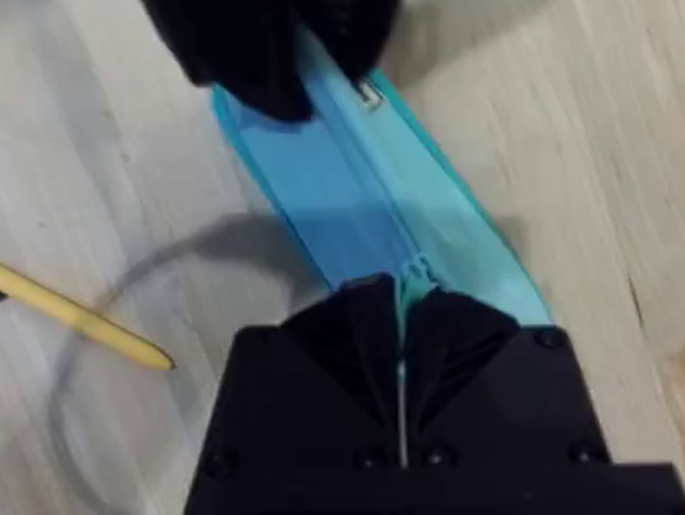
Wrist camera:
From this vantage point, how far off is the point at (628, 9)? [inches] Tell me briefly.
The point at (628, 9) lies at roughly 12.2 inches from the camera.
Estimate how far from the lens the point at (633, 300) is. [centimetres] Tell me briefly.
The camera sees the point at (633, 300) at a depth of 32.2 centimetres.
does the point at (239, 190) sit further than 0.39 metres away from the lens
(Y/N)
N
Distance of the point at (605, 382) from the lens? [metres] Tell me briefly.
Seen from the camera, the point at (605, 382) lies at a depth of 0.325 metres.
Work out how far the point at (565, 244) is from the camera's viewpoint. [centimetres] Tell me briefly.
Measured from the camera, the point at (565, 244) is 31.8 centimetres away.
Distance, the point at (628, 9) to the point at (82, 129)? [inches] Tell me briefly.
Straight-line distance, the point at (628, 9) to the point at (82, 129): 11.3 inches.
